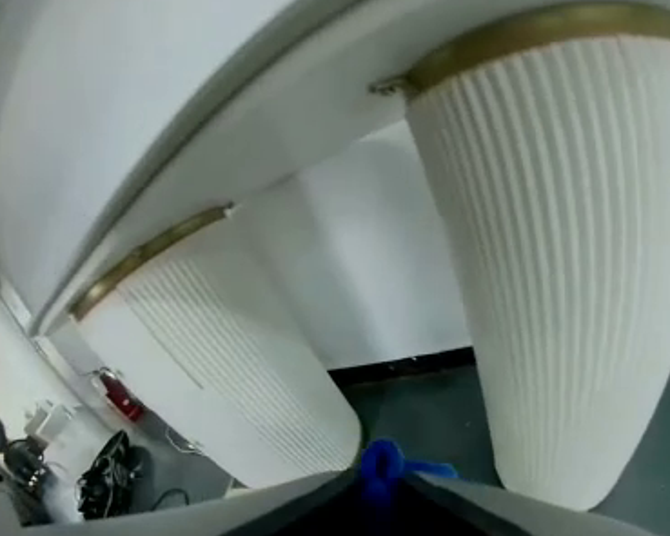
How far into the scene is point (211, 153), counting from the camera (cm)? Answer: 23.0 cm
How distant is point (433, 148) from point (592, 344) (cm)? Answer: 23.2 cm
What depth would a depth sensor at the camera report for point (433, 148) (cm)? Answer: 23.0 cm
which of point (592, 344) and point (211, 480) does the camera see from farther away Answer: point (211, 480)
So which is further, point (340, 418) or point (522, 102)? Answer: point (340, 418)
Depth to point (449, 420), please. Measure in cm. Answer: 64.1 cm
